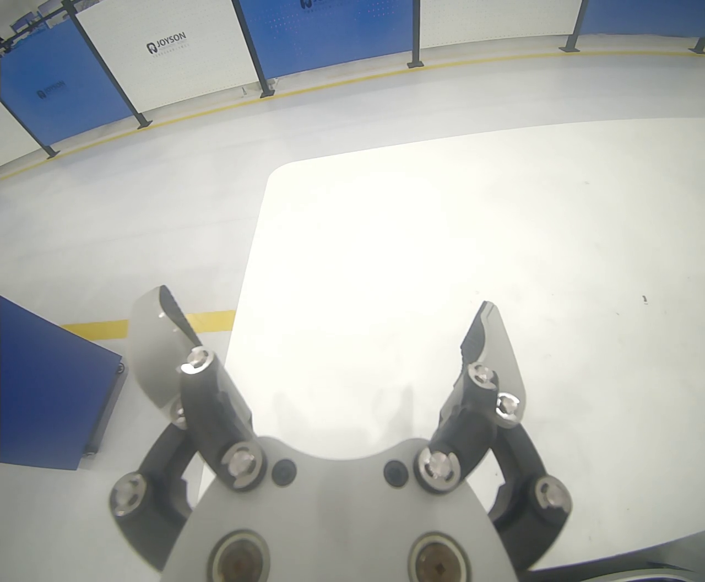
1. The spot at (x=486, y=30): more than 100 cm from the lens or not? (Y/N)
Y
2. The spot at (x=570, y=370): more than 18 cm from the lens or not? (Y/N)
Y
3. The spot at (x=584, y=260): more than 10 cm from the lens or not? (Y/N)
Y
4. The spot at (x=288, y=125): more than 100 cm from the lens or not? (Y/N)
Y
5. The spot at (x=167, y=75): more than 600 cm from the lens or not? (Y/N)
N
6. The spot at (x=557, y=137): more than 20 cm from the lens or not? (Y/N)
Y
